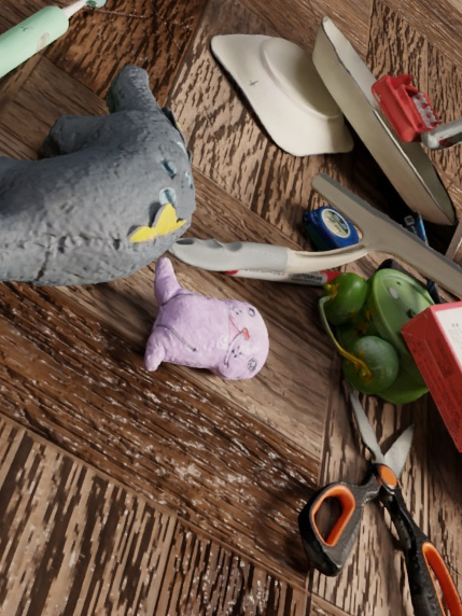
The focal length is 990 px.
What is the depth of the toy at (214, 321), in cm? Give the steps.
Edges: (146, 341), (269, 341)
Physical span ≈ 8.9 cm
Span in the image = 269 - 146 = 123 px
Distance from the camera = focal length × physical span / span in the image = 990 × 8.9 / 123 = 71.6 cm
